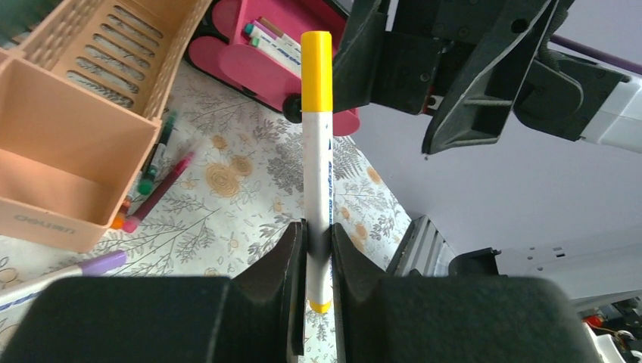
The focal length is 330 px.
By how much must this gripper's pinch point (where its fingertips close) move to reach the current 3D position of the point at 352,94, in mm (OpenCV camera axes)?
(21, -76, 59)

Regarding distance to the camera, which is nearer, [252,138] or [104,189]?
[104,189]

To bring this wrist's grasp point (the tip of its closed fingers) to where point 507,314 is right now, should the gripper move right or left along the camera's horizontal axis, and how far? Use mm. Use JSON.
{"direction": "right", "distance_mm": 20}

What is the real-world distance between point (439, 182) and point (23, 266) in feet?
2.227

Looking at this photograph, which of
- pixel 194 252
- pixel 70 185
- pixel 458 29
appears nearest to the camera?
pixel 458 29

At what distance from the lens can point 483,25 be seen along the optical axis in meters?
0.190

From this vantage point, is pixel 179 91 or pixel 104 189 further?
pixel 179 91

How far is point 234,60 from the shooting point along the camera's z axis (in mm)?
302

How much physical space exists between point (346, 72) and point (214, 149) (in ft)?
0.795

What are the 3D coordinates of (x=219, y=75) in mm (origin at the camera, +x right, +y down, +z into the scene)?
(-141, -151, 445)

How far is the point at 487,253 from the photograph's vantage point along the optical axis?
41.7 centimetres

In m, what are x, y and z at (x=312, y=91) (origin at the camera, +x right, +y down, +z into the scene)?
(-0.004, -0.037, 0.128)

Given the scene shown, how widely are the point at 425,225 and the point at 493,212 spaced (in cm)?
14.4

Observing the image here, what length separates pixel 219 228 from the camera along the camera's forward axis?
32.9 centimetres

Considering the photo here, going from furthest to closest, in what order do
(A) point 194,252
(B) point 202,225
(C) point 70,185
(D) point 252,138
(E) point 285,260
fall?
1. (D) point 252,138
2. (B) point 202,225
3. (A) point 194,252
4. (C) point 70,185
5. (E) point 285,260

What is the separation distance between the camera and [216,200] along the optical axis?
0.346m

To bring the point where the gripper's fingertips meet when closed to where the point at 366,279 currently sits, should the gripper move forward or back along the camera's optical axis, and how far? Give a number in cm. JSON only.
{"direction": "back", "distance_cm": 6.8}

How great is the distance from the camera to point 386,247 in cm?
54.6

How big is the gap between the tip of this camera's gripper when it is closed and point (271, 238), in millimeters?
235

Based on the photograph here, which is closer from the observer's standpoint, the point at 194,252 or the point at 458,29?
the point at 458,29

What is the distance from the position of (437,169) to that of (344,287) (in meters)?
0.679

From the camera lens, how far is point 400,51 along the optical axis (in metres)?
0.217

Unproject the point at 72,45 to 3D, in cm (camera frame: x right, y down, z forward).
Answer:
(-24.2, -13.5, 31.1)

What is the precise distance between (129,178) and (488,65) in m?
0.232

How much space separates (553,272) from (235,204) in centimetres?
35.6

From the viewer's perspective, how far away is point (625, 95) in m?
0.253

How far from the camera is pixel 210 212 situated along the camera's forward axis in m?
0.333
